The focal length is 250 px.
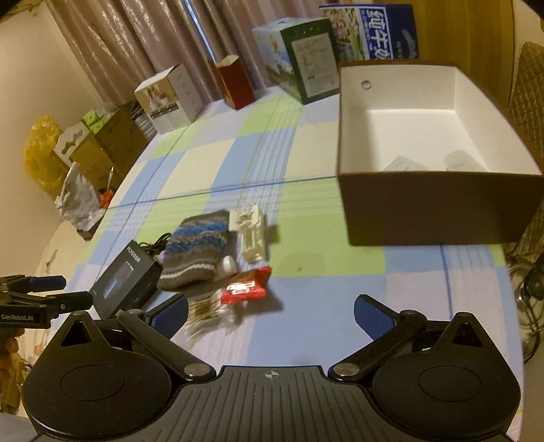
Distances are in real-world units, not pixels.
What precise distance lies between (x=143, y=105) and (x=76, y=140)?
3.435 feet

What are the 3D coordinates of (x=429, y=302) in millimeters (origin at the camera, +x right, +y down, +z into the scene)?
(169, 71, 229)

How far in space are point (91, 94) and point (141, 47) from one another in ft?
2.19

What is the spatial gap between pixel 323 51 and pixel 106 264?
0.66m

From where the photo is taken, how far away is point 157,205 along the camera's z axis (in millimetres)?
501

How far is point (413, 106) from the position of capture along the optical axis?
16.59 inches

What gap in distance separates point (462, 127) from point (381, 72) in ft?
0.63

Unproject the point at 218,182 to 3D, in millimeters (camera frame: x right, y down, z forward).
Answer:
(-100, -102, 474)

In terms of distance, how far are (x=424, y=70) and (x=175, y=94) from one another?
0.64 metres

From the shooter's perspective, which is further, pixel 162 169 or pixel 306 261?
pixel 162 169

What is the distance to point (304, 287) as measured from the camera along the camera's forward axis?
29.3 cm

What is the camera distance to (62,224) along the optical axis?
1.33 metres

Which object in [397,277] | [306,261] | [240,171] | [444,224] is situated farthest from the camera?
[240,171]

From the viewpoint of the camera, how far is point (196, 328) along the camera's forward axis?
29.4 centimetres

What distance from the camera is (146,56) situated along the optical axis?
1220 millimetres

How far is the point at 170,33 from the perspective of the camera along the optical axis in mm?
1112

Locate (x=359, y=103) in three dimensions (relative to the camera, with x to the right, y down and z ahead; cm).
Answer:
(18.4, -27.6, 45.8)

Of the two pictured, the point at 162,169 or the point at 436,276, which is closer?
the point at 436,276

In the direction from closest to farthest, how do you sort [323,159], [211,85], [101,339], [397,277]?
[101,339] < [397,277] < [323,159] < [211,85]

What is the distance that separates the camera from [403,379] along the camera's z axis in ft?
0.16

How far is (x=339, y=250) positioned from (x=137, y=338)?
0.890 ft

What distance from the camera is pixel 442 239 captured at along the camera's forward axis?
250mm

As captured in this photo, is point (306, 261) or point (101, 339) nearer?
point (101, 339)
